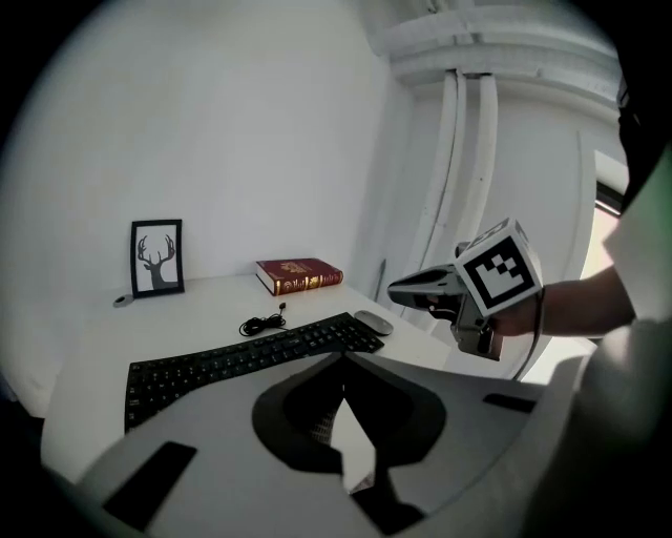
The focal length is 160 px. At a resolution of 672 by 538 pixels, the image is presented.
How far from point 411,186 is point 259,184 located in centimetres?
85.0

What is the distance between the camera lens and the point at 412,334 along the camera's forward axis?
377mm

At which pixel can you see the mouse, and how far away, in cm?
(373, 322), 38.1 cm

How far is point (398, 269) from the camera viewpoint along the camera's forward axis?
39.49 inches

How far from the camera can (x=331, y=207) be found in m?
0.67

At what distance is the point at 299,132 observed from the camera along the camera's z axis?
0.45 m

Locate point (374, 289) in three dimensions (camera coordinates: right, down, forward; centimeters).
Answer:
(28.0, 14.1, 115.9)

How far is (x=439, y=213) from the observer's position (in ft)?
2.03

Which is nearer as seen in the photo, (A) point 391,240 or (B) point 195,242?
(B) point 195,242

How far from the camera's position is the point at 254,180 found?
432 millimetres

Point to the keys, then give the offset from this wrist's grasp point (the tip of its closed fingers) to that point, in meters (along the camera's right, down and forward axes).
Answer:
(243, 361), offset (-0.152, 0.088, 0.094)

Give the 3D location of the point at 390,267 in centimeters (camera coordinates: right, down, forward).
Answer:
(36.6, -2.2, 105.6)

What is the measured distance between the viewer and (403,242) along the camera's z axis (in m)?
0.95

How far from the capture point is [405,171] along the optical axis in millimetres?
867

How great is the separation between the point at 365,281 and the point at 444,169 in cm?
77.8

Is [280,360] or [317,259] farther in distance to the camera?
[317,259]

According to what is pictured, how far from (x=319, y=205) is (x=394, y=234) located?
583 millimetres

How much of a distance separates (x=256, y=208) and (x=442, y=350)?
0.68 m

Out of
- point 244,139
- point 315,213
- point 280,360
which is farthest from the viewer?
point 315,213
